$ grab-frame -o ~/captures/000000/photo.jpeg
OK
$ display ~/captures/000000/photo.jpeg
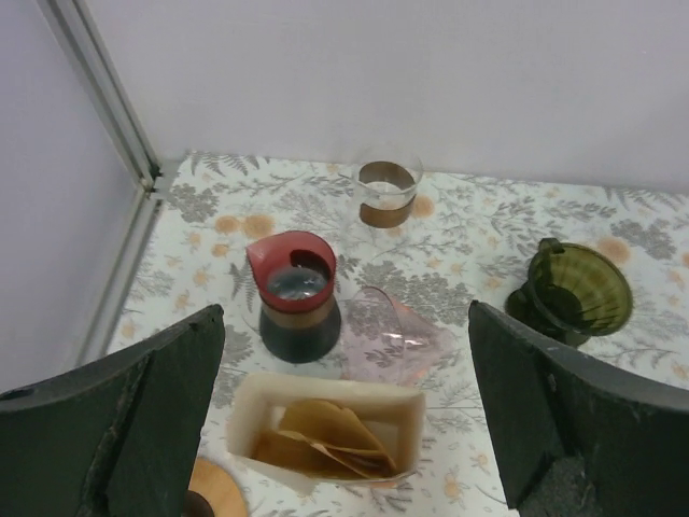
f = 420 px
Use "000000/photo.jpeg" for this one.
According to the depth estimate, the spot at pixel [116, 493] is 8.1 cm from the camera.
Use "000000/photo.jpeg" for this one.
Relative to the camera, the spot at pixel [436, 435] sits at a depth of 41.6 cm.
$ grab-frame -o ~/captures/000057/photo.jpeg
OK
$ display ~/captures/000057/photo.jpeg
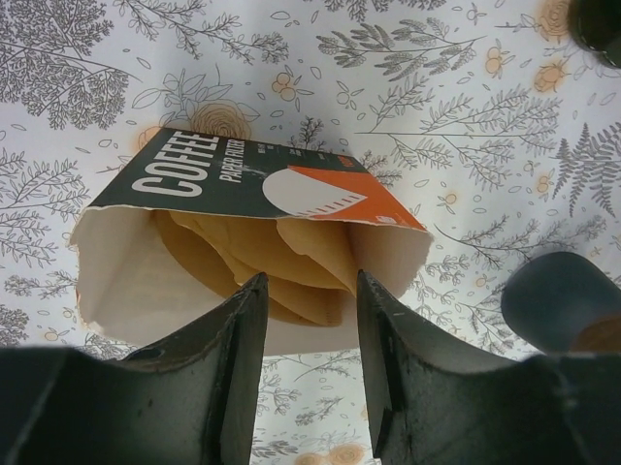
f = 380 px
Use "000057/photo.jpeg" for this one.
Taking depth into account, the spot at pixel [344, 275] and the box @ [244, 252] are 4.9 cm apart.
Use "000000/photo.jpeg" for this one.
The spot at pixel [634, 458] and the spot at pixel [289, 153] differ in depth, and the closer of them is the spot at pixel [634, 458].
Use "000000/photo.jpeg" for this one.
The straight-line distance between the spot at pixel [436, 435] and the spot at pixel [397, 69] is 40.2 cm.
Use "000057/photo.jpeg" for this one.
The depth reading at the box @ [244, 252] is 18.2 cm.
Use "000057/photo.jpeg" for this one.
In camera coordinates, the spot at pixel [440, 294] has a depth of 33.5 cm.
